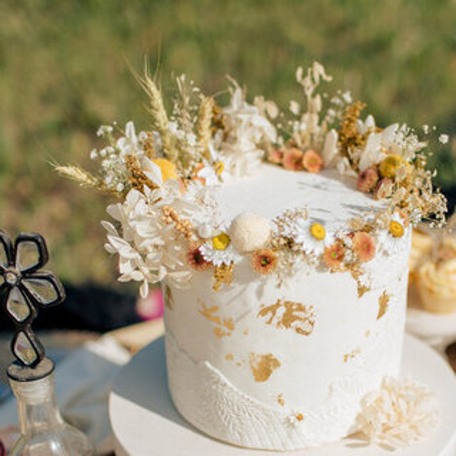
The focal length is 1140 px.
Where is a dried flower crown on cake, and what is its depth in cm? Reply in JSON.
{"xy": [237, 148], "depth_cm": 77.3}
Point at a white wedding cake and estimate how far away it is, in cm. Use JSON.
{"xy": [271, 257], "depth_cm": 68.8}
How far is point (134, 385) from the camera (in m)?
0.834
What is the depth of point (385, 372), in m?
0.777
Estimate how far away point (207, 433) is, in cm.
78.4
